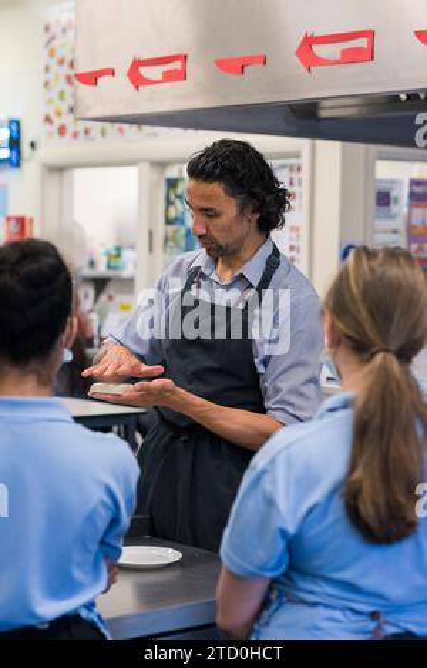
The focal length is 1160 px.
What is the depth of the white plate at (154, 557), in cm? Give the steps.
Edge pixels: (119, 558), (182, 557)
True size ≈ 12.2 cm
Size in the image = √((182 − 119)² + (558 − 557)²) = 63 px
Distance = focal length × true size ÷ size in the image = 1160 × 12.2 ÷ 63 = 224.6 cm
